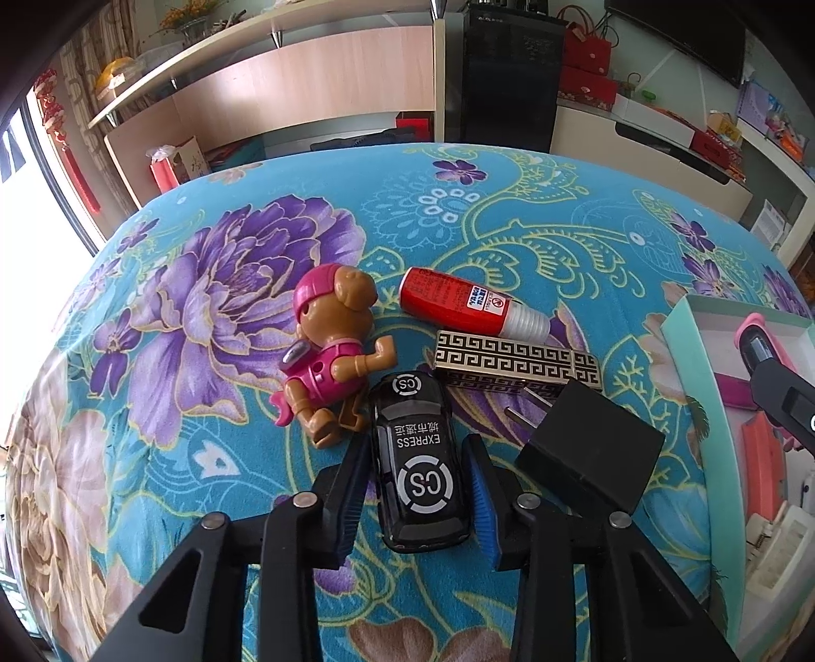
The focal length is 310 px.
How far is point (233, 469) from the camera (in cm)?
11.8
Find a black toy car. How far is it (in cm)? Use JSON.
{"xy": [420, 488], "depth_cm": 9.6}
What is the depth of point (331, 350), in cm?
12.1
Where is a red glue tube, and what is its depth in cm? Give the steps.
Location: (457, 304)
Edges: (400, 286), (548, 334)
Size in pixels = √((548 − 400)² + (334 − 286)²) = 156 px
Actual size ≈ 7.6 cm
Depth = focal length × actual size ÷ size in pixels = 310 × 7.6 ÷ 156 = 15.1 cm
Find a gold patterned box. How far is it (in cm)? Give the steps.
Location: (468, 359)
Edges: (515, 392), (521, 342)
Size in pixels = √((521 − 515)² + (392 − 342)²) = 50 px
Actual size ≈ 2.3 cm
Depth = focal length × actual size ÷ size in pixels = 310 × 2.3 ÷ 50 = 14.3 cm
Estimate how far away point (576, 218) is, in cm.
19.9
